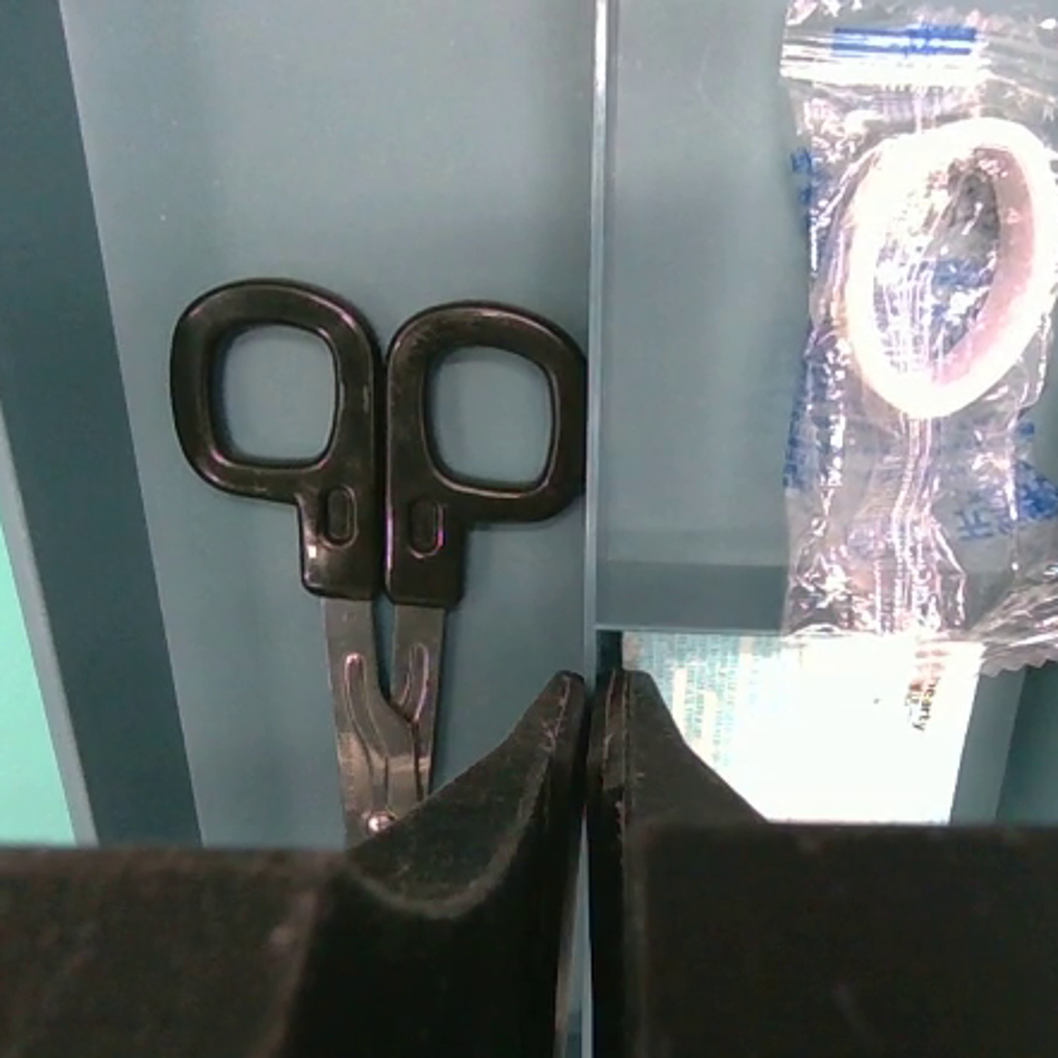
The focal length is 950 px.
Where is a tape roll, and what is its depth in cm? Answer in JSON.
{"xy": [1004, 149], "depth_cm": 11.7}
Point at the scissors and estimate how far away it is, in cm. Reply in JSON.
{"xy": [386, 515], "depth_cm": 14.5}
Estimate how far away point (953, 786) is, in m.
0.17
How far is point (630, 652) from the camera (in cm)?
15.4
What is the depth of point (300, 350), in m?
0.14
